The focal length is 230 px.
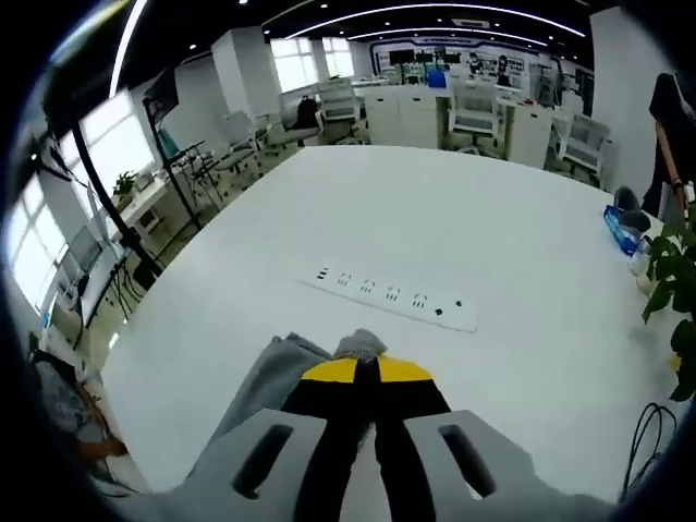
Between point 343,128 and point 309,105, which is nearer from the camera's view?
point 309,105

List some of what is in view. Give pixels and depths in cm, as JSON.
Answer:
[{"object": "white power strip", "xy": [398, 300], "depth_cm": 33.4}]

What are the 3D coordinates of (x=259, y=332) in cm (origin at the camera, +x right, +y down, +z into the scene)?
(-14.2, 11.5, 33.8)

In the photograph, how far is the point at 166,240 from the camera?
239.5cm

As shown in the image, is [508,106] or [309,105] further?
[309,105]

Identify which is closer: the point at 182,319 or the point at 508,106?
the point at 182,319

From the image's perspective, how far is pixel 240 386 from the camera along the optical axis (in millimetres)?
277

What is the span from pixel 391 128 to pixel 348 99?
593 mm

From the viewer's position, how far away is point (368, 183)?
1.922 ft

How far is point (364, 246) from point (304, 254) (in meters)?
0.117

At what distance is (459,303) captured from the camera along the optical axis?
30.7 cm

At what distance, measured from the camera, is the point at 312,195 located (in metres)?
0.598

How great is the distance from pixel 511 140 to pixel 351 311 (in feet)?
7.783

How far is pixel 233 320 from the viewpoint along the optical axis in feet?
1.189

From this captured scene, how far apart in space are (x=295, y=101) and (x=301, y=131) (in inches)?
20.63

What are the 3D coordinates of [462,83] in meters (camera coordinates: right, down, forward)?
(1.071, -1.707, 1.519)

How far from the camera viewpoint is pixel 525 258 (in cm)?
32.5

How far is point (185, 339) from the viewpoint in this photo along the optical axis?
34.8 centimetres
